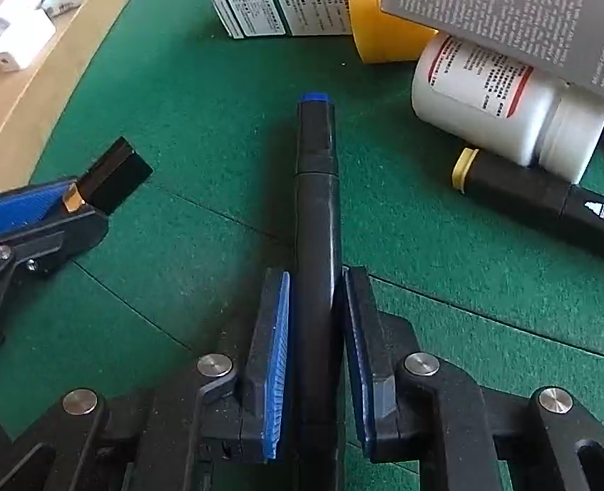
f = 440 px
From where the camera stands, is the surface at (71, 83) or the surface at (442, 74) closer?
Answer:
the surface at (442, 74)
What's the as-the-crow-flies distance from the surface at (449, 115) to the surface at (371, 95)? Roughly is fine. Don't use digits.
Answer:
five centimetres
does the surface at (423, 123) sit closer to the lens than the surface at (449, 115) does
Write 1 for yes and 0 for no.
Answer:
0
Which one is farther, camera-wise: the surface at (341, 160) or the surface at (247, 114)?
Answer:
the surface at (247, 114)
